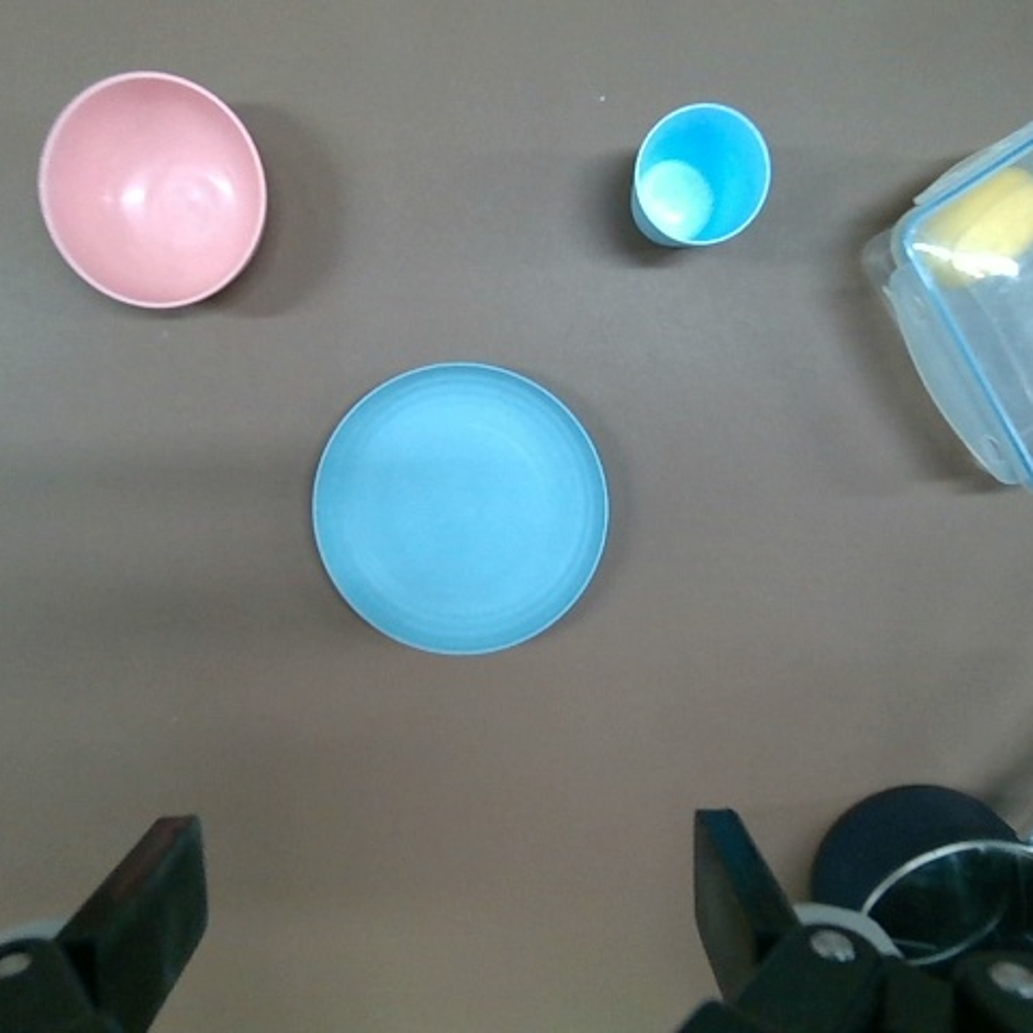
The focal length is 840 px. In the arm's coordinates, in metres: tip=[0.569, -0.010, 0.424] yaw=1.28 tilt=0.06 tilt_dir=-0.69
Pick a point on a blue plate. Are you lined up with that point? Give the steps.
Blue plate: at (461, 485)
Spot straight below the gripper: (498, 503)
Error right in the image ≈ -0.026 m
Error up in the image ≈ 0.013 m
Image right, in the arm's axes = (cos(yaw), sin(yaw)) = (cos(1.28), sin(1.28)) = (0.287, 0.958)
Image up, in the arm's axes = (-sin(yaw), cos(yaw)) = (-0.958, 0.287)
Move = error right × image right + error up × image up = -0.026 × (0.287, 0.958) + 0.013 × (-0.958, 0.287) = (-0.020, -0.021) m
Goal = tip + move = (0.569, -0.010) + (-0.020, -0.021) = (0.549, -0.031) m
Distance to move = √((-0.020)² + (-0.021)²) = 0.029 m
Lined up (within 0.02 m)? 0.029 ≥ 0.02, so no
